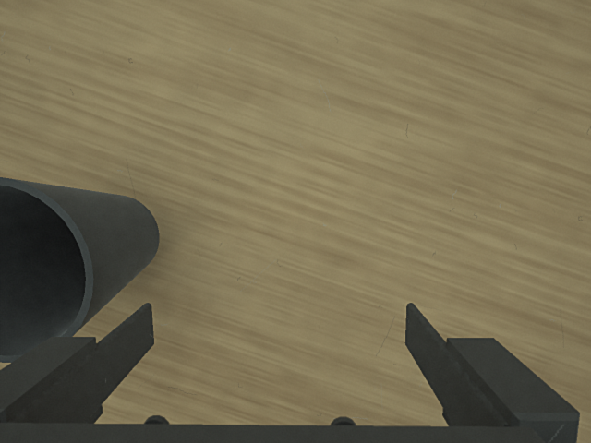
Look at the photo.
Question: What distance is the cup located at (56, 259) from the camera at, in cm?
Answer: It's 20 centimeters away.

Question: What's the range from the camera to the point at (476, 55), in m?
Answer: Estimated at 0.20 meters.

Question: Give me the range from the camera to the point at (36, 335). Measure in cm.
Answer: The point at (36, 335) sits about 15 centimeters away.

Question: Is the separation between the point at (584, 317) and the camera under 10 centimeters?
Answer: No

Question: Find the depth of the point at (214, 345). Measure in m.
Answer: 0.23 meters from the camera.

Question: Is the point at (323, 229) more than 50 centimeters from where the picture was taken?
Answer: No

